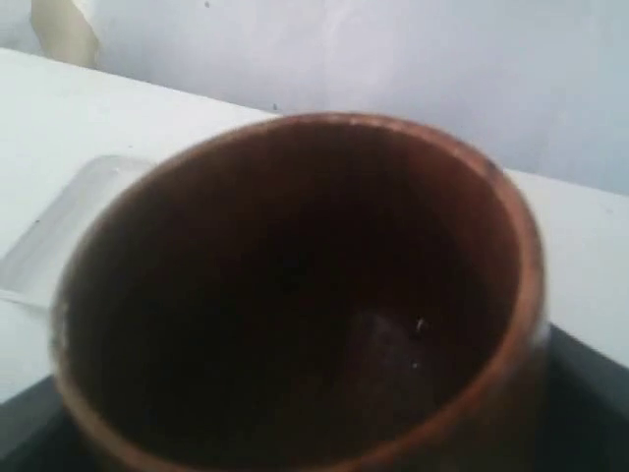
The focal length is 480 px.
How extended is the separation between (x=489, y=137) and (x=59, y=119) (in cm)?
49.4

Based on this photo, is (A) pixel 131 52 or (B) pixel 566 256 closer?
(B) pixel 566 256

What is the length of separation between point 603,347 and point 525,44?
276 millimetres

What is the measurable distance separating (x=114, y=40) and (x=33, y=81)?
116 millimetres

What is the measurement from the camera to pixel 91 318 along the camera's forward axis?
8.5 centimetres

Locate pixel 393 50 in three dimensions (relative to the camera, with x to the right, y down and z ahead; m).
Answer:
(0.084, -0.173, 0.511)

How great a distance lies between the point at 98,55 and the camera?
2.213 ft

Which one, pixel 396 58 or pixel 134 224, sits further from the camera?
pixel 396 58

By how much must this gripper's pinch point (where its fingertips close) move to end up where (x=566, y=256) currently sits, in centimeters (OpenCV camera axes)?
(21.3, 0.1, 29.5)

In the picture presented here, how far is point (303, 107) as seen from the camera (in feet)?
1.976

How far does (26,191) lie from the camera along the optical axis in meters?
0.486

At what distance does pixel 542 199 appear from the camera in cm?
46.6

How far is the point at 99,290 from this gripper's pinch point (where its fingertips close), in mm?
55

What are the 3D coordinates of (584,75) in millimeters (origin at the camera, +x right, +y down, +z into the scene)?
(253, -131, 457)

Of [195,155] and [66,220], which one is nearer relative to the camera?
[195,155]

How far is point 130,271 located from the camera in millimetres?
95

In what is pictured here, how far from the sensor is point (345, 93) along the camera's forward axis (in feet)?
1.864

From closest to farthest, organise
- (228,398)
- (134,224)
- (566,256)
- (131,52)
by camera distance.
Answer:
(134,224), (228,398), (566,256), (131,52)

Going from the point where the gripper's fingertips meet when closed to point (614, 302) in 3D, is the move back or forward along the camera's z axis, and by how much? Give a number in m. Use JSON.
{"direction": "forward", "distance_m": 0.260}

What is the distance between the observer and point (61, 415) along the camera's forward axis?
0.068 metres

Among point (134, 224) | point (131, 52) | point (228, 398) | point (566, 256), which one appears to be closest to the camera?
point (134, 224)

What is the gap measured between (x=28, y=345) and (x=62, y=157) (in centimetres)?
23.1

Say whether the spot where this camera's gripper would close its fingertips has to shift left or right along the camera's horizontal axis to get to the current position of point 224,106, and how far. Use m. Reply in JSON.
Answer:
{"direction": "left", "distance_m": 0.110}

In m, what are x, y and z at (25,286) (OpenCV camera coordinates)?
(-0.236, 0.059, 0.400)

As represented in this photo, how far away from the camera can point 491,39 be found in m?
0.467

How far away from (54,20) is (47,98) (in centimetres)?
13.2
